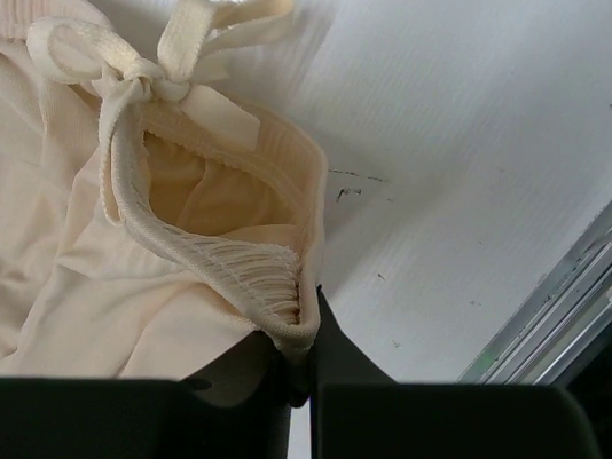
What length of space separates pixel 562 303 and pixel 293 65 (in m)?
0.214

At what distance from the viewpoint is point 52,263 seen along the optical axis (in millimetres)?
280

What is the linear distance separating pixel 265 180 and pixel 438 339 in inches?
5.85

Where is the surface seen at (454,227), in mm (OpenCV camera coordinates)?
(84, -1, 251)

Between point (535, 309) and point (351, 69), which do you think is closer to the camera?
point (351, 69)

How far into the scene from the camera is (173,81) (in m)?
0.204

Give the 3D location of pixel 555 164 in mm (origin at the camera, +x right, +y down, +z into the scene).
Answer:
(132, -35, 233)

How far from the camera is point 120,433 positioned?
0.031m

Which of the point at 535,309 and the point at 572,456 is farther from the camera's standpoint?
the point at 535,309

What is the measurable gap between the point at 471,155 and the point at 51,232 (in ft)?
0.812

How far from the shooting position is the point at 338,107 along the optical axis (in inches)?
9.28

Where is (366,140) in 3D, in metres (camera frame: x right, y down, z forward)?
(0.032, -0.047, 0.240)

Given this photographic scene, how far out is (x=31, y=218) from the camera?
0.896ft

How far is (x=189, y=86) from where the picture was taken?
0.210 metres

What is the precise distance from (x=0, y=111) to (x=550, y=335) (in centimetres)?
34.5

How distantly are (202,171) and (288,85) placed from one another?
0.205 ft

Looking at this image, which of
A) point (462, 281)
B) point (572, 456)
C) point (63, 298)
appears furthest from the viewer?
point (63, 298)

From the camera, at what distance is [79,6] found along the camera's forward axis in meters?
0.218

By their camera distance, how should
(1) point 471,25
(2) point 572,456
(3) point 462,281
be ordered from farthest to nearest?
(3) point 462,281 > (1) point 471,25 > (2) point 572,456

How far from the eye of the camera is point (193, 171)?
23.4 cm

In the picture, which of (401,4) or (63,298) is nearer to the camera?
(401,4)

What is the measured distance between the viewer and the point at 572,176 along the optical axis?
23.4 cm

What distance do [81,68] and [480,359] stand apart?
10.87 inches
